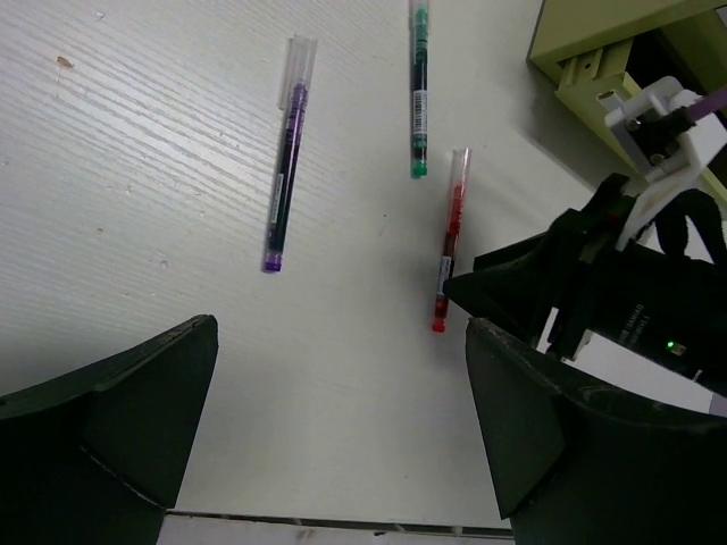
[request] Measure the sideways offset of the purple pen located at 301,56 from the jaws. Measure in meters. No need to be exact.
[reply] Left 0.03m
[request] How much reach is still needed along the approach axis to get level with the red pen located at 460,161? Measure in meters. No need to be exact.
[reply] Approximately 0.21m
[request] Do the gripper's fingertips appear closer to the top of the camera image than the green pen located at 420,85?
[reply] No
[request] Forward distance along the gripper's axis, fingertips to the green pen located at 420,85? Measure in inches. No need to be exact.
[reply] Approximately 9in
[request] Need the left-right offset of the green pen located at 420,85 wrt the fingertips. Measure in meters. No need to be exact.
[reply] Right 0.05m
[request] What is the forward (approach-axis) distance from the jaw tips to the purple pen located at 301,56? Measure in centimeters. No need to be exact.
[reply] Approximately 19cm
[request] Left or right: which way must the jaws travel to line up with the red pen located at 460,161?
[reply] Right
